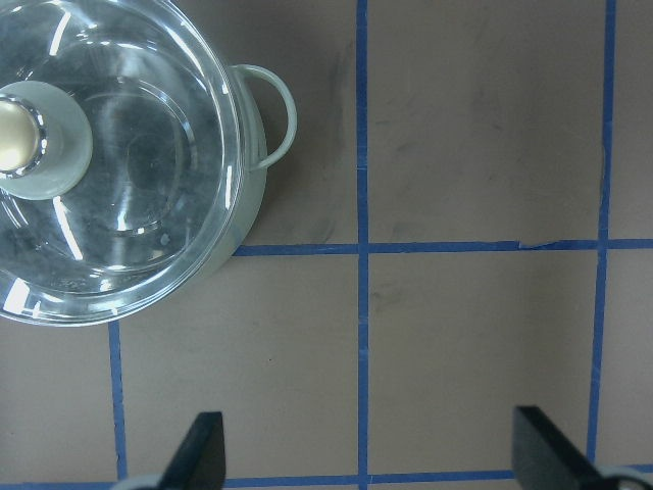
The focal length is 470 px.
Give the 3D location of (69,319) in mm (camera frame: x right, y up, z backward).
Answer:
(-182, -54, -327)

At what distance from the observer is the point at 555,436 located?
0.122 m

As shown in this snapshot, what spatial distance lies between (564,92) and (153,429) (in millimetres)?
520

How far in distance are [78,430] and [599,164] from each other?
57.7 centimetres

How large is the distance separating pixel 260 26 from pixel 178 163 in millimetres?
178

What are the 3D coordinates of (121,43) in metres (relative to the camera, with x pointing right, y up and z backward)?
(-0.150, 0.141, -0.334)

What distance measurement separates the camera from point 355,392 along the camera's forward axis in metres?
0.473

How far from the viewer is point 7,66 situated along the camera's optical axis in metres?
0.334

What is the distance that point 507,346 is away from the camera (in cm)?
47.3

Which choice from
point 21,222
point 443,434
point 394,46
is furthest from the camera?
point 443,434

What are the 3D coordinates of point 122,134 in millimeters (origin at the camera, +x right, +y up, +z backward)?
(-149, 77, -335)

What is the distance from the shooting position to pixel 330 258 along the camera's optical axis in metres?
0.459

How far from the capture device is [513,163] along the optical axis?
0.455m

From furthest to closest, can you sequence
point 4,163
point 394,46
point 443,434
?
point 443,434 → point 394,46 → point 4,163

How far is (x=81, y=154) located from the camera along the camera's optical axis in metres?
0.291

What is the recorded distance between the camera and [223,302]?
1.510 ft

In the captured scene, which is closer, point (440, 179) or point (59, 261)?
point (59, 261)

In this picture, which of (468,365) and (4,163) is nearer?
(4,163)

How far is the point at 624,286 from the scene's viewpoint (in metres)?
0.471

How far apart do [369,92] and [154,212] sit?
227 millimetres

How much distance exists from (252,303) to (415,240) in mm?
171

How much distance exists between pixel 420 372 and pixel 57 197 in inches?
13.95
